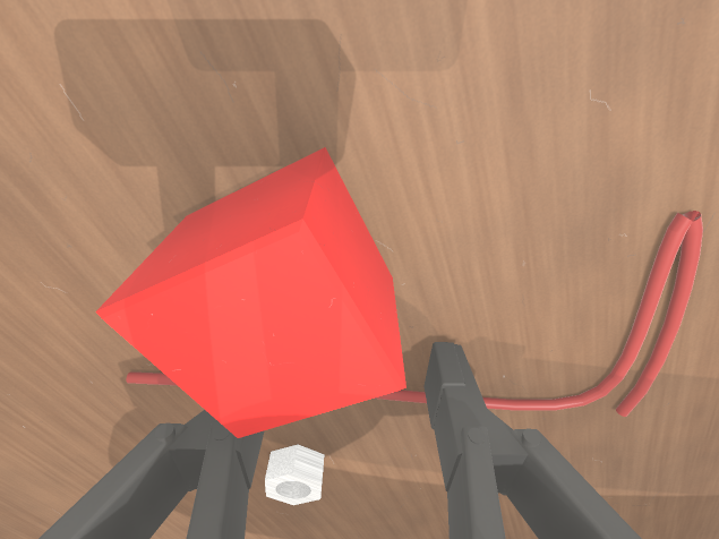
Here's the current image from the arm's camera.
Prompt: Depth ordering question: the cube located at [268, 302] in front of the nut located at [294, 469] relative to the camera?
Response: yep

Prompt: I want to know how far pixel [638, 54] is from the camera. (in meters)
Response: 0.083 meters

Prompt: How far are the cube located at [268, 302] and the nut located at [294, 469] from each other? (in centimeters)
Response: 12.7 centimeters

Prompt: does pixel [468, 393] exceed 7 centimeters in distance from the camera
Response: yep

